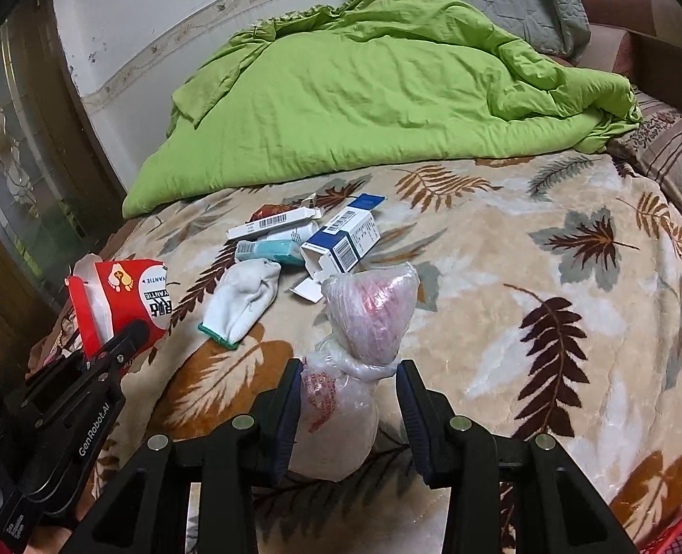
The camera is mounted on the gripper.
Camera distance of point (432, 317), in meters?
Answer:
Estimated at 0.225 meters.
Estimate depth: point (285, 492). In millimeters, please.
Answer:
Its depth is about 146 millimeters.
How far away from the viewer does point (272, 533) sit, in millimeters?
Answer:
Maybe 128 millimeters.
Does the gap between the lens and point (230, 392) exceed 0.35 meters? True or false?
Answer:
false
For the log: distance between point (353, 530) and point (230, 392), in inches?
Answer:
Estimated: 5.7 inches.
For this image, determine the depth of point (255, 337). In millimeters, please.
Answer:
259 millimeters or so.
